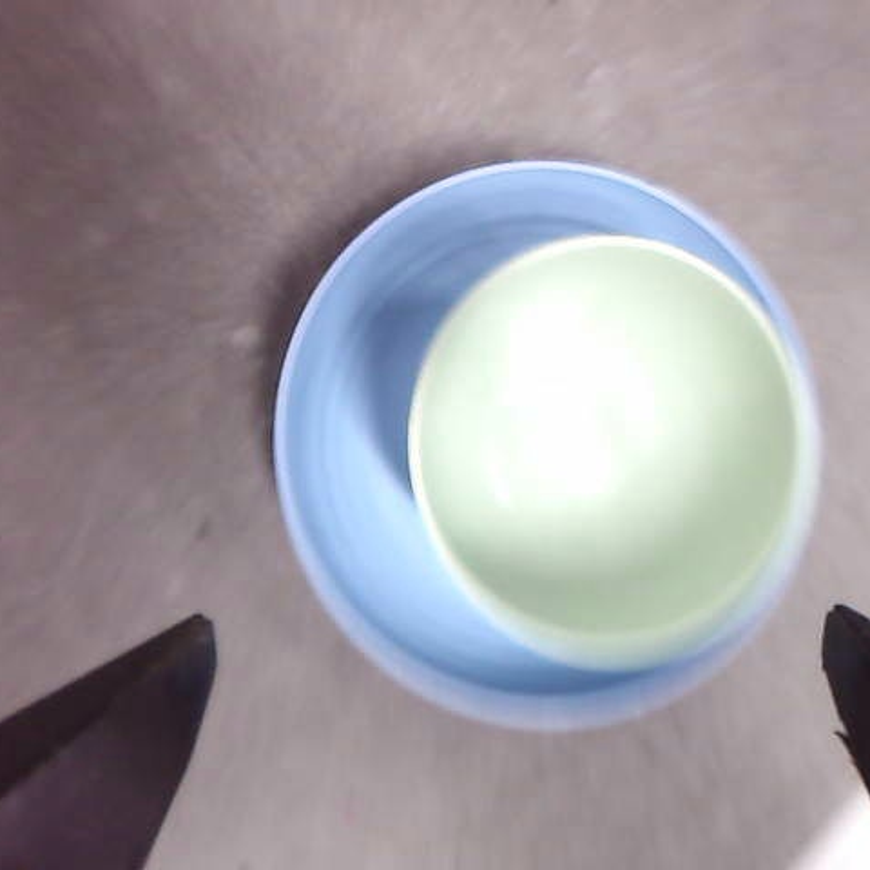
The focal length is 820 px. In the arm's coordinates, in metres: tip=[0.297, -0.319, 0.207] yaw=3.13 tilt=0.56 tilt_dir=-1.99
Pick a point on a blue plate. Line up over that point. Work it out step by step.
Blue plate: at (377, 575)
Where the gripper would land: (410, 591)
Error right in the picture ≈ -0.012 m
Error up in the picture ≈ 0.005 m
Picture right, in the arm's axes = (cos(yaw), sin(yaw)) = (cos(3.13), sin(3.13)) = (-1.000, 0.012)
Picture up, in the arm's axes = (-sin(yaw), cos(yaw)) = (-0.012, -1.000)
Move = error right × picture right + error up × picture up = -0.012 × (-1.000, 0.012) + 0.005 × (-0.012, -1.000) = (0.012, -0.005) m
Goal = tip + move = (0.297, -0.319) + (0.012, -0.005) = (0.309, -0.324) m
Distance to move = √(0.012² + (-0.005)²) = 0.013 m
Already lined up (within 0.02 m)? 0.013 < 0.02, so yes
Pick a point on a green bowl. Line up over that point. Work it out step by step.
Green bowl: at (608, 443)
Where the gripper would land: (410, 591)
Error right in the picture ≈ 0.076 m
Error up in the picture ≈ 0.055 m
Picture right, in the arm's axes = (cos(yaw), sin(yaw)) = (cos(3.13), sin(3.13)) = (-1.000, 0.012)
Picture up, in the arm's axes = (-sin(yaw), cos(yaw)) = (-0.012, -1.000)
Move = error right × picture right + error up × picture up = 0.076 × (-1.000, 0.012) + 0.055 × (-0.012, -1.000) = (-0.077, -0.054) m
Goal = tip + move = (0.297, -0.319) + (-0.077, -0.054) = (0.220, -0.373) m
Distance to move = √((-0.077)² + (-0.054)²) = 0.094 m
Already lined up (within 0.02 m)? 0.094 ≥ 0.02, so no
